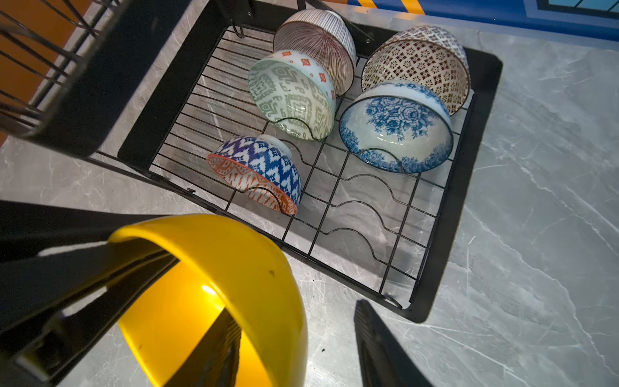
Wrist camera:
* **breadth of the blue-and-white floral bowl at pixel (396, 121):** 4.6 inches.
* **range to the pink striped bowl at pixel (308, 33):** 11.6 inches.
* **3D dist the pink striped bowl at pixel (308, 33) to the blue-and-white floral bowl at pixel (396, 121):** 6.4 inches.
* **the blue-and-white floral bowl at pixel (396, 121) depth estimate:** 10.8 inches.
